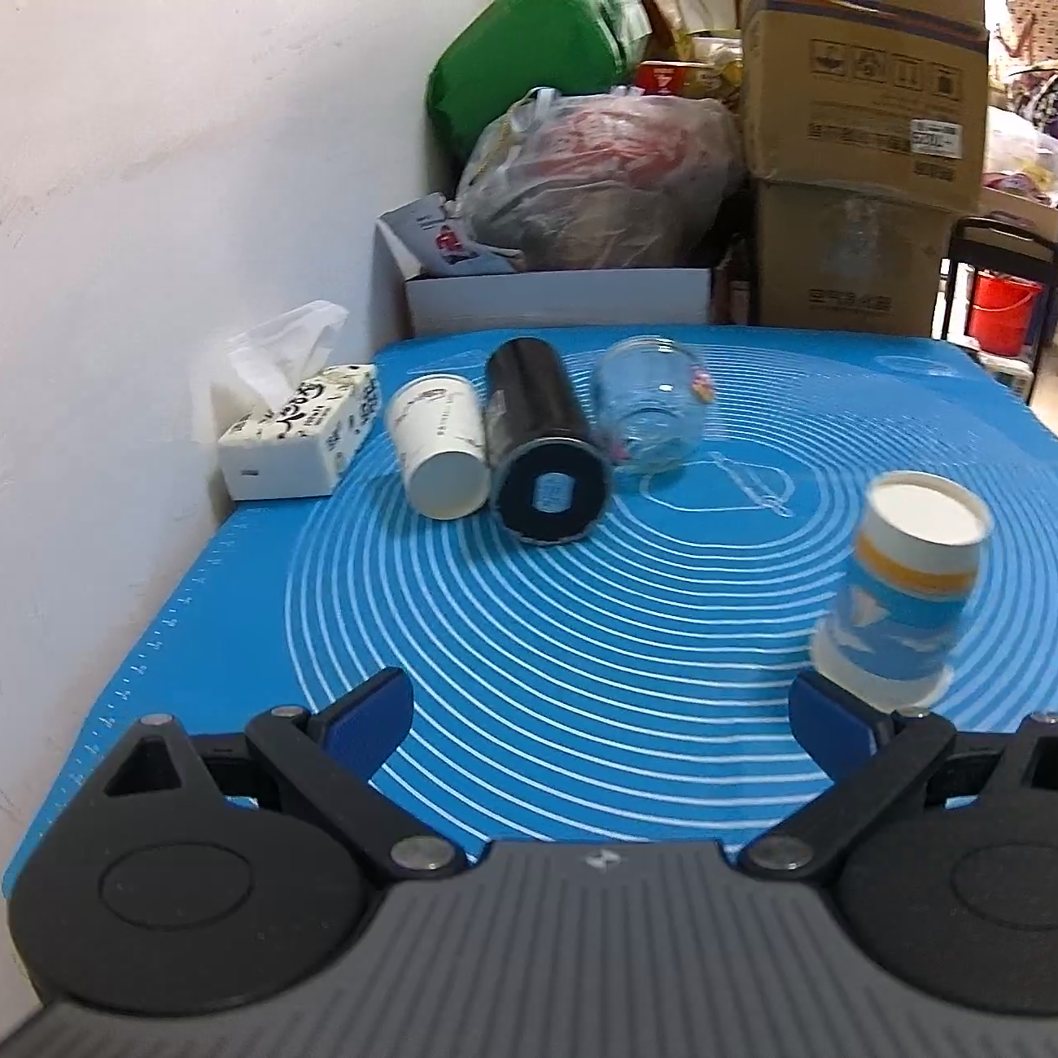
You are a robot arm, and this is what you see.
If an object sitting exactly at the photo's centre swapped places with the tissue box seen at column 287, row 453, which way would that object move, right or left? Left
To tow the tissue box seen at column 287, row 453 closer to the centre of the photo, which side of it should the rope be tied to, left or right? Right
